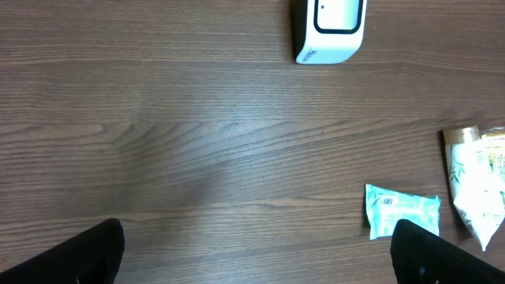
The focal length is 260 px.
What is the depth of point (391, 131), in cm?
44.4
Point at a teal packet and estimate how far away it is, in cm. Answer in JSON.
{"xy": [391, 205], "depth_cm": 41.0}
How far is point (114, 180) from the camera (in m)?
0.35
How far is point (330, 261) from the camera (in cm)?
41.0
